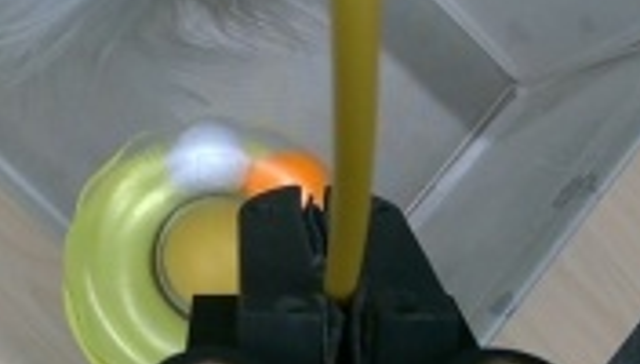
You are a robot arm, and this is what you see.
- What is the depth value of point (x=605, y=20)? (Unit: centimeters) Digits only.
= 43.2
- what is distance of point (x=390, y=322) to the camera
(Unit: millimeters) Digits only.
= 81
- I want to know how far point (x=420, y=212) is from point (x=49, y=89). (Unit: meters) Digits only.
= 0.240
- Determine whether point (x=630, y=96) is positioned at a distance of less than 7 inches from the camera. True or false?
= false
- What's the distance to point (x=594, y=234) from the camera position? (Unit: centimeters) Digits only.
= 53.3
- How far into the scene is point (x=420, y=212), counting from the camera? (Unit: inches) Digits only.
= 19.8
